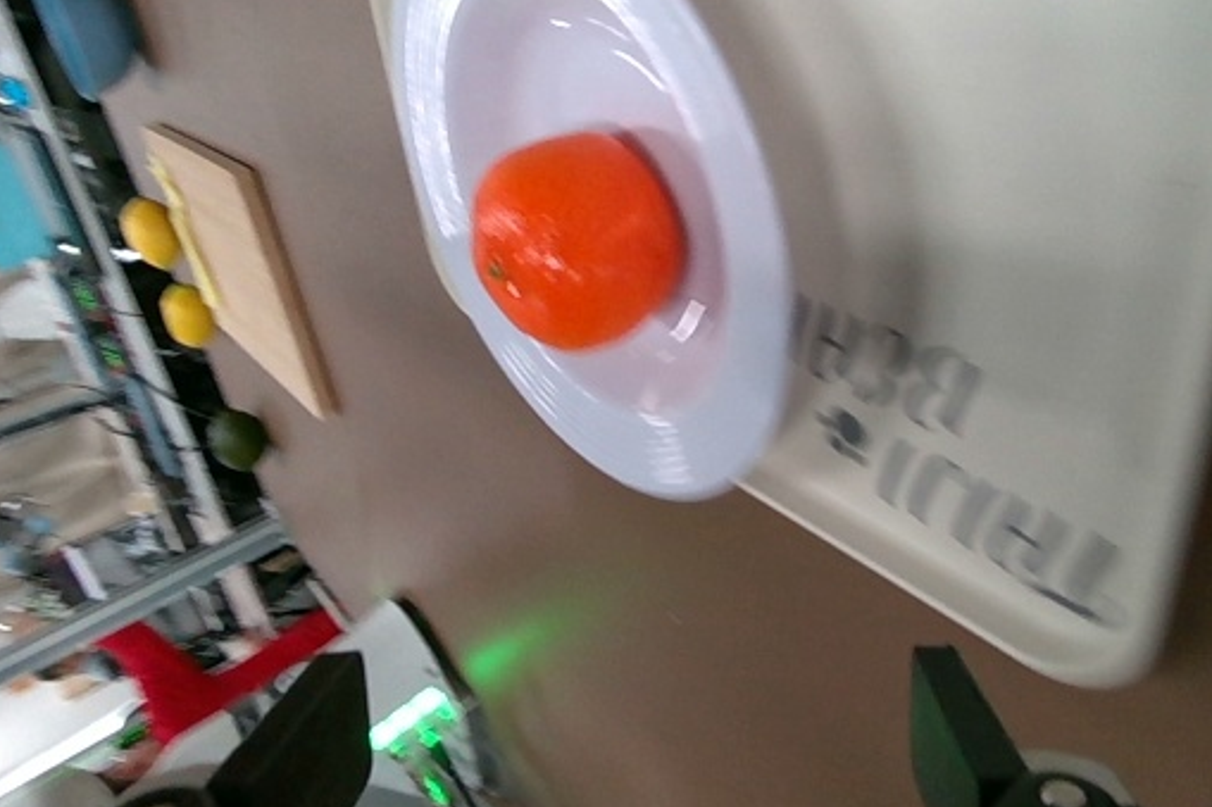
Suppose the picture is shown in a mirror. Does the wooden board at (260,310) then appear on the right?
Answer:
yes
Sharing only one half of the picture, left or right, which half would mostly leave out the wooden board at (260,310)?
Answer:
right
